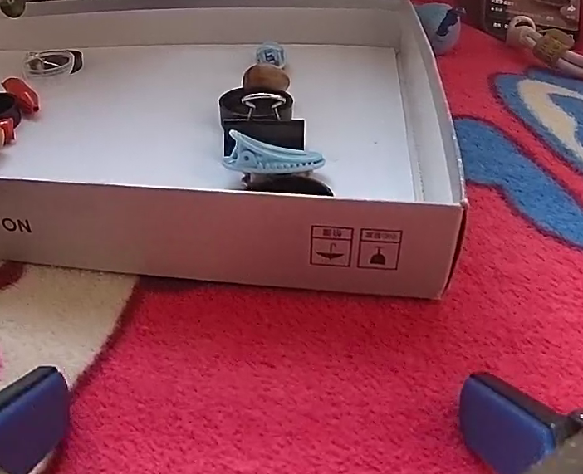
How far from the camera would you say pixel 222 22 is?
0.361 m

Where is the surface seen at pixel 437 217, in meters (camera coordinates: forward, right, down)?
(0.170, 0.041, -0.005)

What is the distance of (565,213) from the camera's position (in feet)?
0.739

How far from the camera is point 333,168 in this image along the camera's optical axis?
249 mm

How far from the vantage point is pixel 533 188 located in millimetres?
239

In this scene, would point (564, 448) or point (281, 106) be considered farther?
point (281, 106)

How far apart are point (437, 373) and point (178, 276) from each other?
0.084 meters

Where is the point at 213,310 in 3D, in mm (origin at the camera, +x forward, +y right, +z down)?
(185, -23, 22)

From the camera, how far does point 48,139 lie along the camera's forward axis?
0.268 metres

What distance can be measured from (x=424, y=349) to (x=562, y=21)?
33.6 centimetres

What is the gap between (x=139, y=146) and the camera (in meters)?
0.264

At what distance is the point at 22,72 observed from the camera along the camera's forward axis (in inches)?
13.33

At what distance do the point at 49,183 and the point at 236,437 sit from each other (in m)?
0.093

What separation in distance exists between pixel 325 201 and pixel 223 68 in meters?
0.190

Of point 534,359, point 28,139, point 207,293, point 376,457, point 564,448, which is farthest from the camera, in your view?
point 28,139

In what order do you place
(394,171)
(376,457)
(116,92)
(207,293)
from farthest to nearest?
(116,92) > (394,171) > (207,293) > (376,457)

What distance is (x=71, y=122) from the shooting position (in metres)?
0.283

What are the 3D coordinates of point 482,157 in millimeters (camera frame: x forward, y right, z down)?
(258, 83, -34)

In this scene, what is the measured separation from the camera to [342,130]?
10.86 inches

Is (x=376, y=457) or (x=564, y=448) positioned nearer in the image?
(x=564, y=448)

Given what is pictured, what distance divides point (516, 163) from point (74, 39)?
0.285m

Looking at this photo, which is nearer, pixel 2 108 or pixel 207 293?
pixel 207 293

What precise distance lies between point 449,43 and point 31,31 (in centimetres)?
27.4
